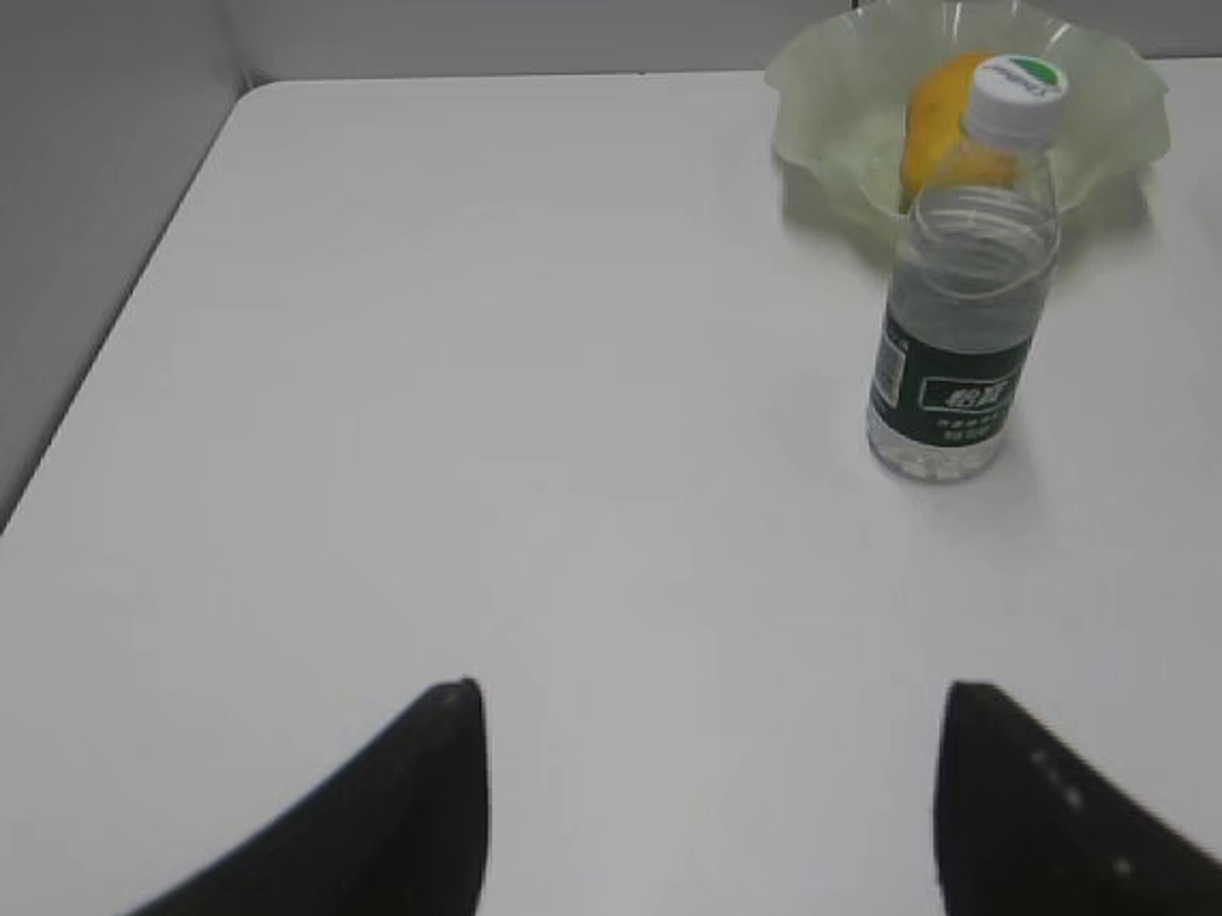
I need the length of the bottle at (981, 234). Answer in centimeters. Return JSON.
=> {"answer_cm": 16.7}
Depth estimate for the bottle at (981, 234), please. Answer in centimeters. Return JSON.
=> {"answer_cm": 36.2}
Is the breadth of the bottle at (981, 234) smaller than 9 centimeters? Return JSON.
=> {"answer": true}
